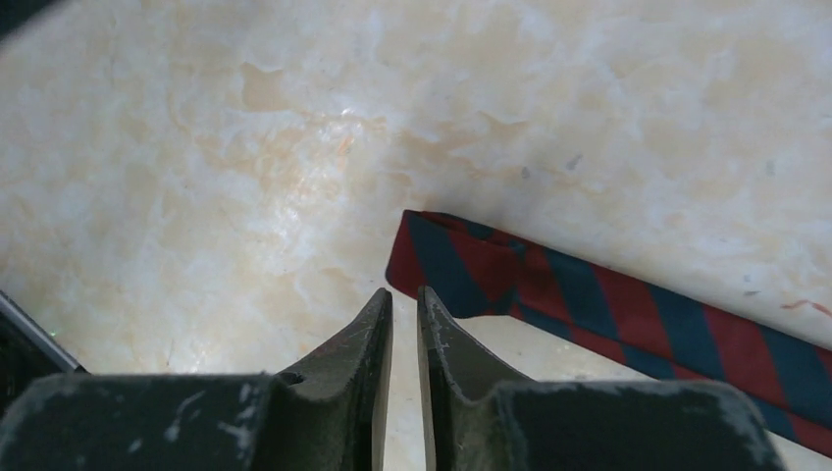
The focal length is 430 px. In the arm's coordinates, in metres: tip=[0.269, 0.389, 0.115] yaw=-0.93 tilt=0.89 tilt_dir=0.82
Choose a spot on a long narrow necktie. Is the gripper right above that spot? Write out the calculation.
Long narrow necktie: at (494, 275)
Going straight down, the gripper lands at: (437, 278)
Error right in the image ≈ 0.029 m
Error up in the image ≈ 0.002 m
Image right, in the arm's axes = (cos(yaw), sin(yaw)) = (cos(-0.93), sin(-0.93)) = (0.598, -0.802)
Image up, in the arm's axes = (-sin(yaw), cos(yaw)) = (0.802, 0.598)
Move = error right · image right + error up · image up = 0.029 · (0.598, -0.802) + 0.002 · (0.802, 0.598) = (0.019, -0.022) m
New position = tip + move = (0.269, 0.389) + (0.019, -0.022) = (0.288, 0.367) m
Distance to move = √(0.019² + (-0.022)²) = 0.029 m
Lined up (within 0.02 m)? 0.029 ≥ 0.02, so no
